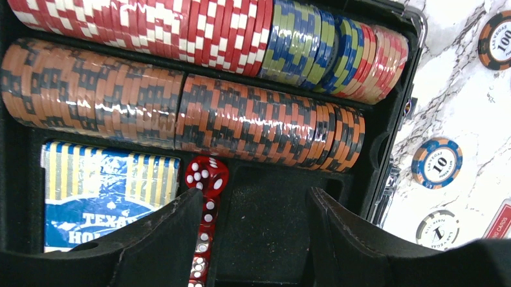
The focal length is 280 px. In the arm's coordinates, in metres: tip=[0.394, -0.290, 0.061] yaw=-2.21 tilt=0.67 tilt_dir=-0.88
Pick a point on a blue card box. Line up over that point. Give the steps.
Blue card box: at (102, 194)
Where the gripper would land: (247, 175)
Offset right in the image ≈ -0.081 m
Offset up in the image ≈ 0.000 m
Image right, in the arm's axes = (cos(yaw), sin(yaw)) = (cos(-2.21), sin(-2.21)) = (-0.597, -0.803)
Image up, in the arm's axes = (-sin(yaw), cos(yaw)) = (0.803, -0.597)
Move = offset right × image right + offset up × image up = -0.081 × (-0.597, -0.803) + 0.000 × (0.803, -0.597) = (0.048, 0.065) m
Target = tip + move = (0.394, -0.290) + (0.048, 0.065) = (0.442, -0.225) m
Length of the move = √(0.048² + 0.065²) = 0.081 m
Lined up before moving (within 0.02 m)? 0.081 ≥ 0.02, so no
